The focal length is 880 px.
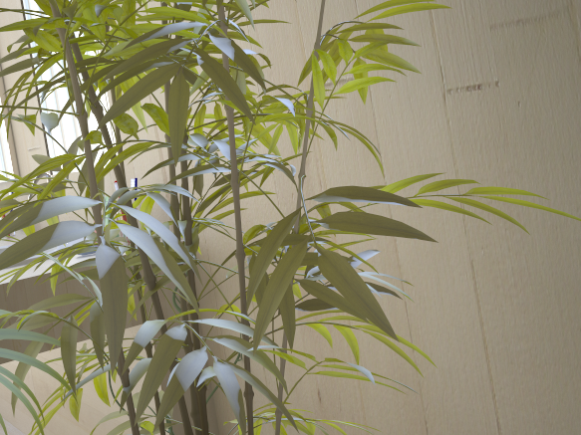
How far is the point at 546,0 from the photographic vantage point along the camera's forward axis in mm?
1164

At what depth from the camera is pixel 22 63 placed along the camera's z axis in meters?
1.04

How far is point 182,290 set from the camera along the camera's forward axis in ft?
2.31

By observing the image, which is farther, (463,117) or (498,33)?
(463,117)

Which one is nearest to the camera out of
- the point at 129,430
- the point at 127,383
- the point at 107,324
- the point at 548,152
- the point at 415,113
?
the point at 107,324

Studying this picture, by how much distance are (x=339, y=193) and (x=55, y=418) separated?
252 cm

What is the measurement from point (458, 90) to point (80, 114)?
66cm

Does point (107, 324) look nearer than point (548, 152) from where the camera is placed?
Yes

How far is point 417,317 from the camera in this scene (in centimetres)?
154

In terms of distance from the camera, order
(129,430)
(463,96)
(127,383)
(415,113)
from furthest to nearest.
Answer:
(129,430) > (415,113) > (463,96) > (127,383)

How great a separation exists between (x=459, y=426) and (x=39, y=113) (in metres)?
2.08

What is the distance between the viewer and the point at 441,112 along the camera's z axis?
54.3 inches

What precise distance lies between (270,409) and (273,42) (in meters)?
0.81

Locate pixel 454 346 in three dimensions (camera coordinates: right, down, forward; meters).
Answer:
(0.27, 0.21, 1.47)

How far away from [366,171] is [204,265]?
737 mm

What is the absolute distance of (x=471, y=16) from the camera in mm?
1282

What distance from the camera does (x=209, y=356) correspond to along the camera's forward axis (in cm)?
227

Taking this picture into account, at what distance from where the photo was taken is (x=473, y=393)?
1.46 meters

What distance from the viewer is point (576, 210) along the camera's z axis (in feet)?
3.95

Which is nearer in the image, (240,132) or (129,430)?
(240,132)

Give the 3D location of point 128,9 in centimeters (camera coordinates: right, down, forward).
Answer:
(-19, -24, 99)

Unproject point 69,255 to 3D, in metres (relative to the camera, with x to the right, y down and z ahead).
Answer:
(-0.28, 0.05, 1.12)

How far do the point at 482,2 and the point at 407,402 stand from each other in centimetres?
73
